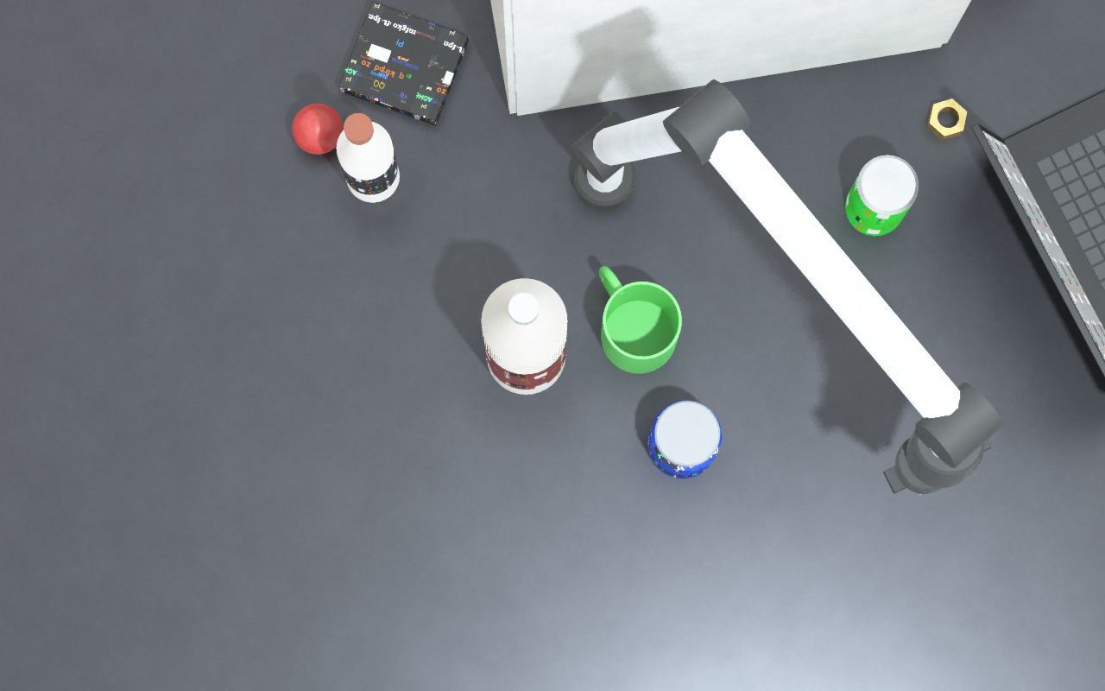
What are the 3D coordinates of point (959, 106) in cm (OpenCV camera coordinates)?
(45.6, -26.7, 289.3)

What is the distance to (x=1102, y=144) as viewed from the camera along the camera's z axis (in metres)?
2.894

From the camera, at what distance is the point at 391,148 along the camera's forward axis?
9.058ft

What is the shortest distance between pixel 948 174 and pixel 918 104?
0.086m

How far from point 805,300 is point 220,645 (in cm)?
74.9

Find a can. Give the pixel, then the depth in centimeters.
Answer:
[881,195], 277.3 centimeters

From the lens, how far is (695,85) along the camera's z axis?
2912 millimetres

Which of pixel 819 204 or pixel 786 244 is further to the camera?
pixel 819 204

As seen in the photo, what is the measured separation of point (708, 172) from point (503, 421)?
0.363m

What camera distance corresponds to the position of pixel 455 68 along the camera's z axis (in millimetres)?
2897

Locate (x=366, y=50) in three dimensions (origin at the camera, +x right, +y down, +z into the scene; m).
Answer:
(-0.209, -0.331, 2.900)

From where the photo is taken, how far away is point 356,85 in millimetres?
2893

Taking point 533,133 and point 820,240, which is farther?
point 533,133

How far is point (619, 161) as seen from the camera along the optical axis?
8.673 feet

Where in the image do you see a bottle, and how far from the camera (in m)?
(525,335), 2.594 m

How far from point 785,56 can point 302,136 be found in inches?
21.26

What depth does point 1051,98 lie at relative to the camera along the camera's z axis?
2.916 m

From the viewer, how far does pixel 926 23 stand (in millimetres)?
2811
